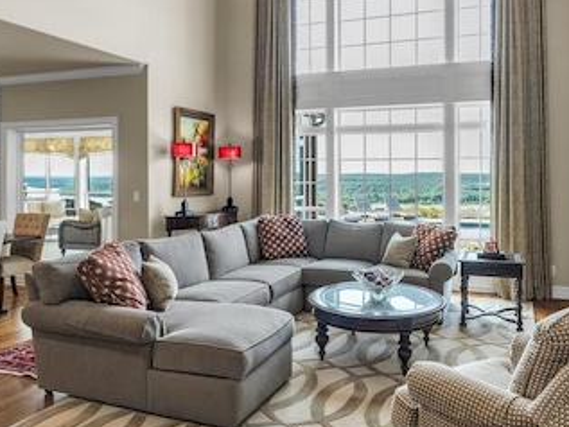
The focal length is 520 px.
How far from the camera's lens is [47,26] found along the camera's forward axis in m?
4.80

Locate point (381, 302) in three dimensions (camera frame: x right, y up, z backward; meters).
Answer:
(0.69, -0.62, -3.59)

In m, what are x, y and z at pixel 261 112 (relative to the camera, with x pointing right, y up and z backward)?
(-0.29, 1.38, -7.04)

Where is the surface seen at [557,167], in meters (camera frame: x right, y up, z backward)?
(3.07, 0.52, -5.52)

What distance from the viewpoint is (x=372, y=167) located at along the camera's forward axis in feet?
22.3

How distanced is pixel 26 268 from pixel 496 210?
5049mm

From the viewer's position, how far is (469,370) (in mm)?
2139

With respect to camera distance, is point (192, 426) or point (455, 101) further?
point (455, 101)

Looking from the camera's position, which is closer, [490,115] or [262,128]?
[490,115]

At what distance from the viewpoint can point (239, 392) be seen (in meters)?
2.68

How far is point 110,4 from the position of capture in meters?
5.48

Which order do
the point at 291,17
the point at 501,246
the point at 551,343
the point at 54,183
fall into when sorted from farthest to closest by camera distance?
the point at 54,183
the point at 291,17
the point at 501,246
the point at 551,343

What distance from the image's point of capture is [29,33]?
4778 millimetres

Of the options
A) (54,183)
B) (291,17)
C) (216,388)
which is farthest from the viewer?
(54,183)

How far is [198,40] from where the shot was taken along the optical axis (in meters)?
6.92

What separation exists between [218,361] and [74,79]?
16.2 ft

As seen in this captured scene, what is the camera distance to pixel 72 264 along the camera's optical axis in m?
3.25

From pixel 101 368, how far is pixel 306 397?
1171 mm

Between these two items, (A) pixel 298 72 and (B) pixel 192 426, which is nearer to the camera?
(B) pixel 192 426

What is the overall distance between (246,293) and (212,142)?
3.49 meters

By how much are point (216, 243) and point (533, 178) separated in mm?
3553

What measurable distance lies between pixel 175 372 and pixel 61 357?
0.78 meters

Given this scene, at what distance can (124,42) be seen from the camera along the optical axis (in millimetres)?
5654
